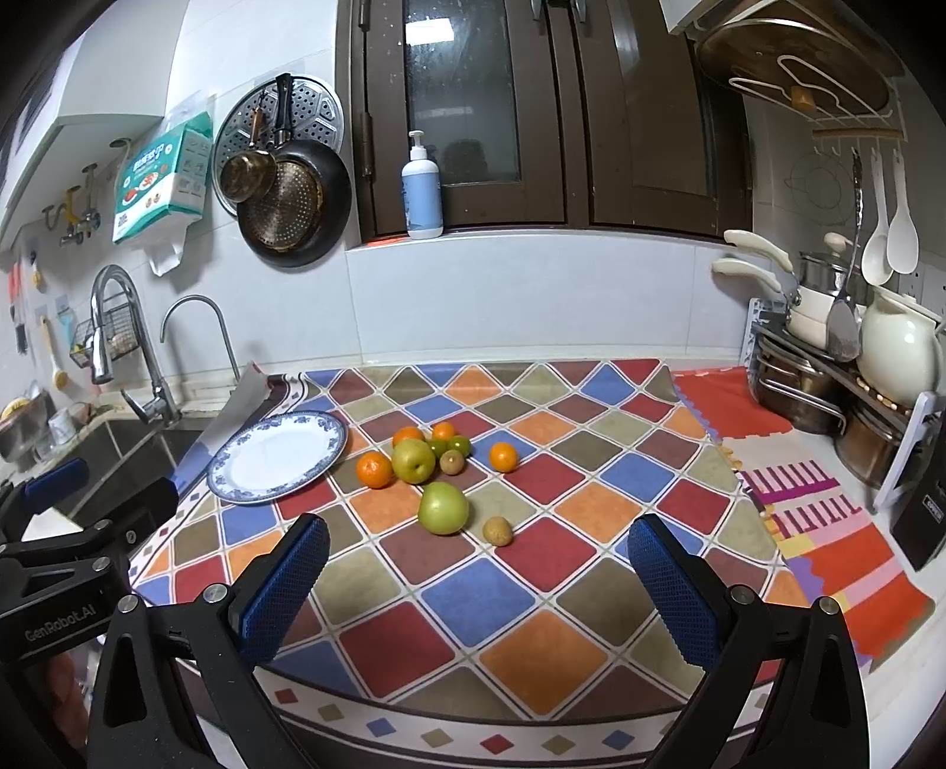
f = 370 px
<question>In a depth map from this camera where larger values mean farther, would the green apple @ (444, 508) have a smaller value than the soap bottle @ (421, 174)?</question>
<answer>yes</answer>
<question>Which half of a mirrored copy of this photo contains the blue-patterned plate @ (284, 452), left or right?</question>
<answer>right</answer>
<question>Suppose the image is cut down the middle and the two halves trade places. Would the blue-patterned plate @ (284, 452) then sit in the left-hand half?</question>
<answer>no</answer>
<question>Would the camera flash's light be stronger by the time it reached the green apple than at the soap bottle @ (421, 174)?</question>
<answer>yes</answer>
<question>If arms enter from the left and right edges of the photo and the nearer arm always does the grasp, should the left arm take the pan @ (290, 225)?</question>
<answer>yes</answer>
